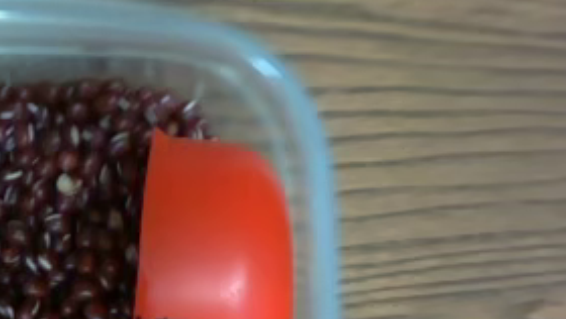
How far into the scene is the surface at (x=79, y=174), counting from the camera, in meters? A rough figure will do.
0.17

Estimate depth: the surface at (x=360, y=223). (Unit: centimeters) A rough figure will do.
25

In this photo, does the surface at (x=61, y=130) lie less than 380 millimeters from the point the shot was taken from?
yes

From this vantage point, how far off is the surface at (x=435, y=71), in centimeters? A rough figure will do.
27

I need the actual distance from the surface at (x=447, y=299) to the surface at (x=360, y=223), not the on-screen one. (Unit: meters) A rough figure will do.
0.05

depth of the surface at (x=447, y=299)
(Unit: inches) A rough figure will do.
11

